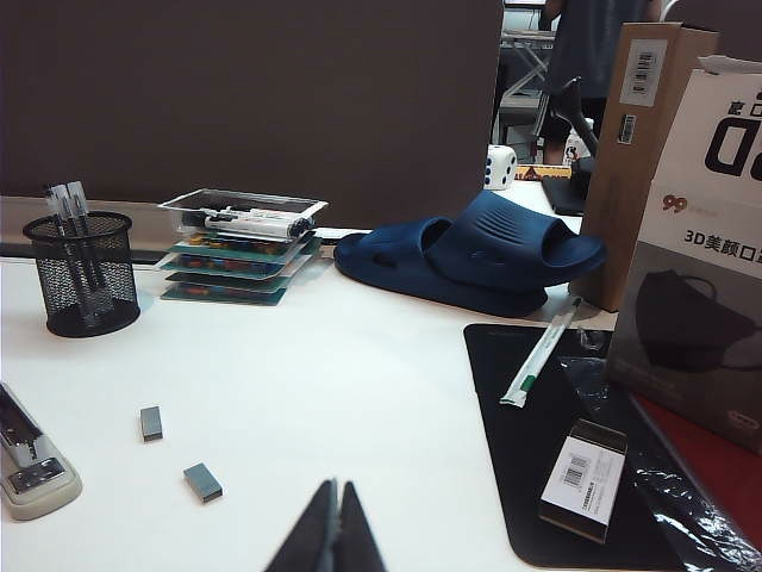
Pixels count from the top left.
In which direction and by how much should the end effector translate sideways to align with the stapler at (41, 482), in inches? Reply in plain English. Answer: To line the gripper up with the stapler at (41, 482), it needs to move 8.0 in left.
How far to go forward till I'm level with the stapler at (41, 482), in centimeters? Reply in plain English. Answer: Projected onto the approach axis, the distance from the fingertips to the stapler at (41, 482) comes to 15.0 cm.
